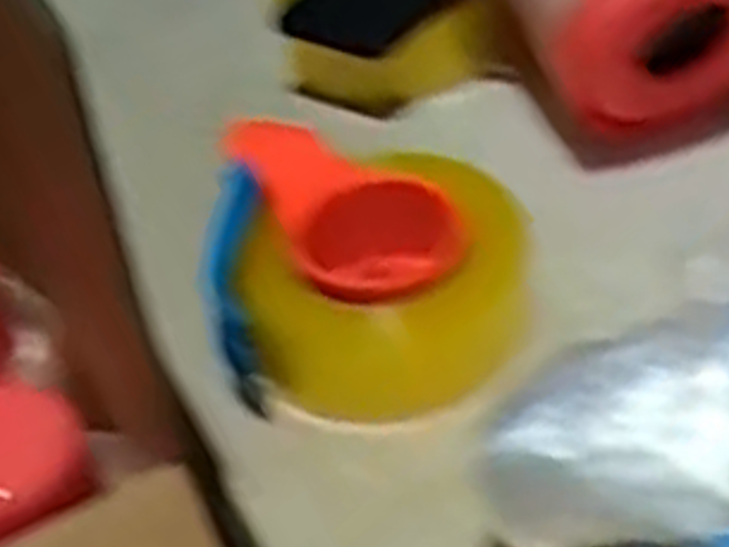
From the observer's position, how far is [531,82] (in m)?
0.828

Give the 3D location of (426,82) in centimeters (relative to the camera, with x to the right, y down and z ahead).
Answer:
(3.3, -10.1, 81.2)

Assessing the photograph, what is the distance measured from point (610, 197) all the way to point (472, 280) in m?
0.129

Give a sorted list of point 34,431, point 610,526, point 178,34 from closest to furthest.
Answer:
point 610,526 → point 34,431 → point 178,34

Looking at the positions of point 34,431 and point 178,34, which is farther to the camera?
point 178,34

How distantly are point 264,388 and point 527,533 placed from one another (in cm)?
14.9

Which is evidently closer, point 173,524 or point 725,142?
point 173,524

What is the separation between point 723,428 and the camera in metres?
0.528

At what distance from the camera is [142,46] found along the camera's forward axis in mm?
914

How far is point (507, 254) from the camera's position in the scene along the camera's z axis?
2.157 ft

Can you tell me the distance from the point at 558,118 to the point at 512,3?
0.075 metres

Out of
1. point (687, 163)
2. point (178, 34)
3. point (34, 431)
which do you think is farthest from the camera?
point (178, 34)

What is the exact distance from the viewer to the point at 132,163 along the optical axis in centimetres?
87.0

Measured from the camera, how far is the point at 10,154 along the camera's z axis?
1.137m

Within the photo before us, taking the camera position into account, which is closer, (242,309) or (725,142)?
(242,309)

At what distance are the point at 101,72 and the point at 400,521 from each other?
16.21 inches

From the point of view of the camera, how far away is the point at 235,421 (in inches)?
25.98

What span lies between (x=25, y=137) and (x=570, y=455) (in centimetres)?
68.8

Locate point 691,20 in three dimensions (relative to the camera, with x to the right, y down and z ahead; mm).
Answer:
(156, -121, 723)

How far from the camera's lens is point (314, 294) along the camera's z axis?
2.206ft

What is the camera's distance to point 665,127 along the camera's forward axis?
0.775 m

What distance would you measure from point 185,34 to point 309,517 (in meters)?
0.348

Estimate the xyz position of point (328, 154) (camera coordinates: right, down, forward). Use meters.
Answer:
(-0.017, -0.055, 0.714)
